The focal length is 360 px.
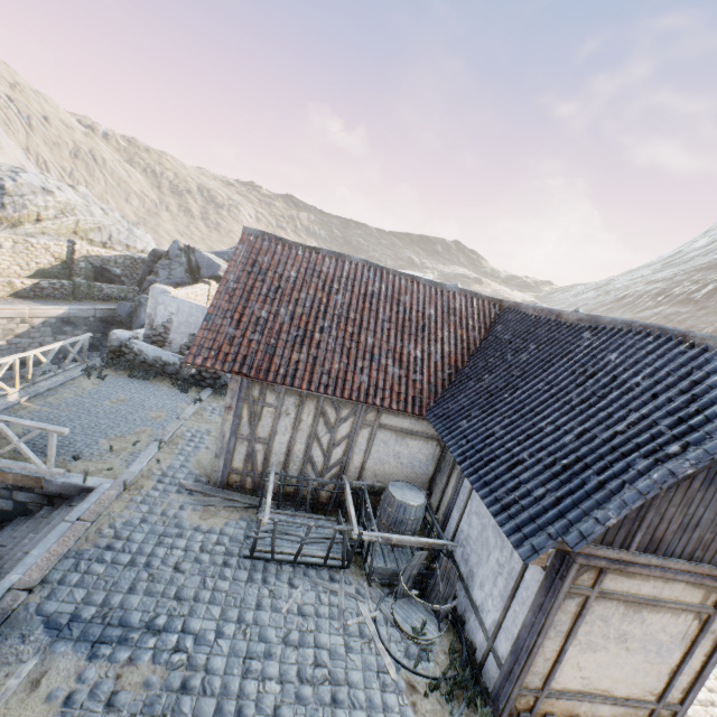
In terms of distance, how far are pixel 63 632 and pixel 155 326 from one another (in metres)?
11.1

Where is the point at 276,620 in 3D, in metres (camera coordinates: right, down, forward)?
(-1.33, 4.23, 5.80)

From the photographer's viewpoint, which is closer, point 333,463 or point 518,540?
point 518,540

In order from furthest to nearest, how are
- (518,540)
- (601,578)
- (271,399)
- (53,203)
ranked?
(53,203)
(271,399)
(601,578)
(518,540)

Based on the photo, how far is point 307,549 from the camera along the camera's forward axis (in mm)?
7242

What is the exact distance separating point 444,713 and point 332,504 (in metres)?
4.34

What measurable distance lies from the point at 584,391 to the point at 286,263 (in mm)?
7345

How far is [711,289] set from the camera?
7444cm

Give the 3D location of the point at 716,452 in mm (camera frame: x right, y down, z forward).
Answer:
(3851, 1007, 3857)

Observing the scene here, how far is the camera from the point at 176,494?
792 cm

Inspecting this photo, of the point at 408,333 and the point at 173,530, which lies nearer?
the point at 173,530

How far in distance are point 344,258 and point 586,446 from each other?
7437 millimetres

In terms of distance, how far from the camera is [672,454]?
4102 mm

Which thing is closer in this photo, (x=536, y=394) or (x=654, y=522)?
(x=654, y=522)

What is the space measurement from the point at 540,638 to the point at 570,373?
403 centimetres

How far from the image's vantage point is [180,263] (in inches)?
904

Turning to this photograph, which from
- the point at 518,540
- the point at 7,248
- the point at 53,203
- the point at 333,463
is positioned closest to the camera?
the point at 518,540

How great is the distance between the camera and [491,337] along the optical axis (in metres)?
9.59

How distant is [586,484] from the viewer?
4480 mm

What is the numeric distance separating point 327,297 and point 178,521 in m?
6.00

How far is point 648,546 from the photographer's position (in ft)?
15.4

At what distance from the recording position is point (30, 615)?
16.2ft

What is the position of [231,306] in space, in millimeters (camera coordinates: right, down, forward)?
(-2971, -1217, 8375)
